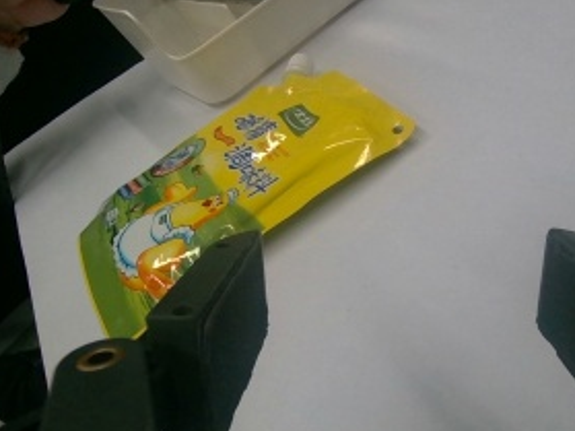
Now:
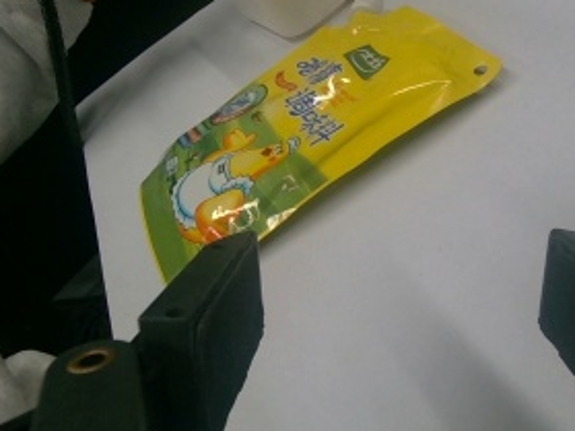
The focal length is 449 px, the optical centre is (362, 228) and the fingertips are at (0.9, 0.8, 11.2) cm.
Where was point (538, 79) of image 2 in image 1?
[446, 137]
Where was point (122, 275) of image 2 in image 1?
[57, 325]
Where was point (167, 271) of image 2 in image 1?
[108, 320]
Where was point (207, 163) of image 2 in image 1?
[148, 215]
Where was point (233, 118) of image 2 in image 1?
[173, 171]
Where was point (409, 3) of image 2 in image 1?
[337, 68]
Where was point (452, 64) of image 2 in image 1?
[373, 124]
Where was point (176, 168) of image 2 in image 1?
[116, 219]
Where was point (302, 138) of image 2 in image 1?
[240, 190]
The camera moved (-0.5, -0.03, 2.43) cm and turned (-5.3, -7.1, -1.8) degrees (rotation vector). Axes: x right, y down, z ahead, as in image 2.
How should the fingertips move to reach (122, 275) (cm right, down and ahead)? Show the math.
In image 1: (57, 325)
Lens distortion: small, but the point shifts too little to triangulate reliably
Depth ≈ 26.7 cm
Right of the camera = (x − centre x) × depth / focal length = (122 − 362) × 26.7 / 449 = -14.3 cm
Down from the camera = (y − centre y) × depth / focal length = (275 − 228) × 26.7 / 449 = 2.8 cm
Offset = (right, down, depth) − fingertips = (-14.3, 2.8, 26.7) − (0.9, 0.8, 11.2) = (-15.2, 2.0, 15.5) cm
Between the fingers? no
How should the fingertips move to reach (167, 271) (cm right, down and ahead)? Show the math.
In image 1: (108, 320)
Lens distortion: small, but the point shifts too little to triangulate reliably
Depth ≈ 23.0 cm
Right of the camera = (x − centre x) × depth / focal length = (167 − 362) × 23.0 / 449 = -10.0 cm
Down from the camera = (y − centre y) × depth / focal length = (271 − 228) × 23.0 / 449 = 2.2 cm
Offset = (right, down, depth) − fingertips = (-10.0, 2.2, 23.0) − (0.9, 0.8, 11.2) = (-10.9, 1.4, 11.8) cm
Between the fingers? no
